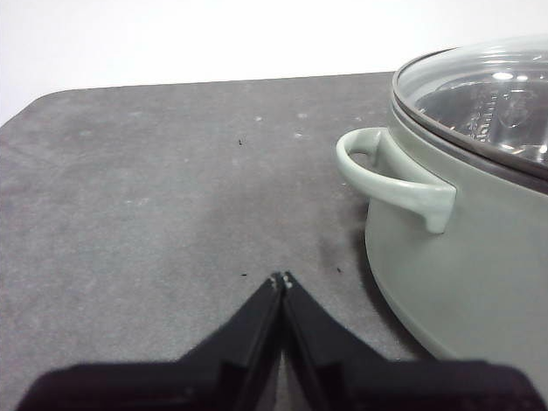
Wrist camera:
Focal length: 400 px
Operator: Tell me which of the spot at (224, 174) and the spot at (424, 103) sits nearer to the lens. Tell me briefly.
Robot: It's the spot at (424, 103).
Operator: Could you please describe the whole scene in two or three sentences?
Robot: A pale grey-green pot with a looped side handle and a clear, dark-rimmed lid stands on the right, partly out of the frame. It rests on a mottled dark grey surface that is mostly empty apart from a few small dark specks. The background is plain white, and the dark fingers of a gripper appear blurred at the bottom.
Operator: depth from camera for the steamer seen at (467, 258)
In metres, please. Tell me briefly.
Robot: Roughly 0.184 meters from the viewpoint.
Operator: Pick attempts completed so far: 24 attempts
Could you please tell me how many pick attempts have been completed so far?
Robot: So far, 24 pick attempts have been completed.
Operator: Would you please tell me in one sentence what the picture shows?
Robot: The picture shows part of a pale grey-green pot with a clear lid on a dark grey surface, with a dark gripper at the bottom edge.
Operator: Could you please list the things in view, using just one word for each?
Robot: Pot, lid, handle, table, gripper
